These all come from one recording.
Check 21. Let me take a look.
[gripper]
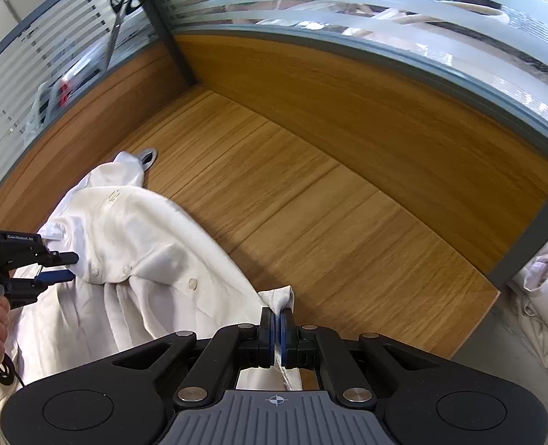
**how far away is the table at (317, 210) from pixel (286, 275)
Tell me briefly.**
As the crow flies, pixel (286, 275) to the table at (317, 210) is 7.0 centimeters.

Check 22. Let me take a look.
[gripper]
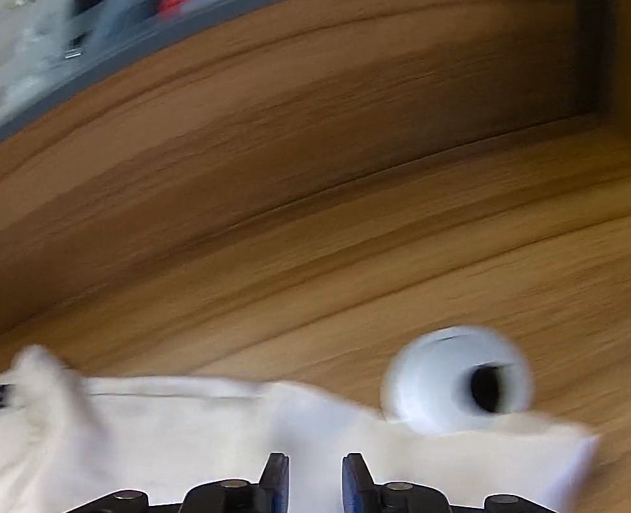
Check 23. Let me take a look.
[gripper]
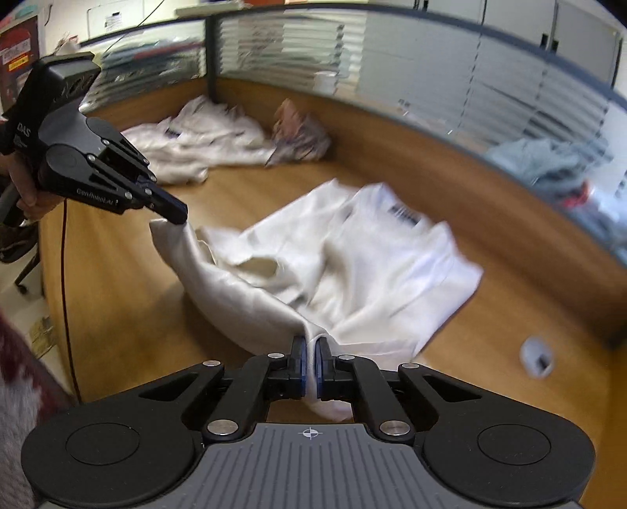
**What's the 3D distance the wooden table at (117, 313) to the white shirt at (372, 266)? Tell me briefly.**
The wooden table at (117, 313) and the white shirt at (372, 266) are 33.1 centimeters apart.

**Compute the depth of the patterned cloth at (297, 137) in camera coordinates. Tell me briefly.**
Seen from the camera, the patterned cloth at (297, 137) lies at a depth of 58.2 centimeters.

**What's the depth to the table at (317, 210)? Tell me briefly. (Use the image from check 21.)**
The camera is separated from the table at (317, 210) by 26.5 centimeters.

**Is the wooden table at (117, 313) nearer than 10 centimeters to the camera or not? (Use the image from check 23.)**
no

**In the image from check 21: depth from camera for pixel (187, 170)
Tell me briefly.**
Relative to the camera, pixel (187, 170) sits at a depth of 35.9 centimeters.

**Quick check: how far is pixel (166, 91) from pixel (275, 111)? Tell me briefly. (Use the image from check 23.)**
Pixel (166, 91) and pixel (275, 111) are 36.1 centimeters apart.

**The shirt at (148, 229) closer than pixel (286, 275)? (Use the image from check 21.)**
no

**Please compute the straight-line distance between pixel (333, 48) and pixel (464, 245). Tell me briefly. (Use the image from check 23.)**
The distance separating pixel (333, 48) and pixel (464, 245) is roughly 45.0 centimeters.

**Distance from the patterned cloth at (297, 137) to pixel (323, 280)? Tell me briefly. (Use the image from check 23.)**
The Euclidean distance from pixel (323, 280) to the patterned cloth at (297, 137) measures 37.8 centimeters.

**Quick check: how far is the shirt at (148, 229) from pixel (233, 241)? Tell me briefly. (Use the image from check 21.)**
The distance separating the shirt at (148, 229) and pixel (233, 241) is roughly 9.8 centimeters.

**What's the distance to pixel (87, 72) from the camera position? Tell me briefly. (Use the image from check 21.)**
The estimated depth of pixel (87, 72) from the camera is 36.4 centimeters.

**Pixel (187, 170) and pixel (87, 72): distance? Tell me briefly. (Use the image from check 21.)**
Between pixel (187, 170) and pixel (87, 72), the distance is 30.0 centimeters.

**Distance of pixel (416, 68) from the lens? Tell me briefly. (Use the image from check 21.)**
The estimated depth of pixel (416, 68) from the camera is 12.7 centimeters.

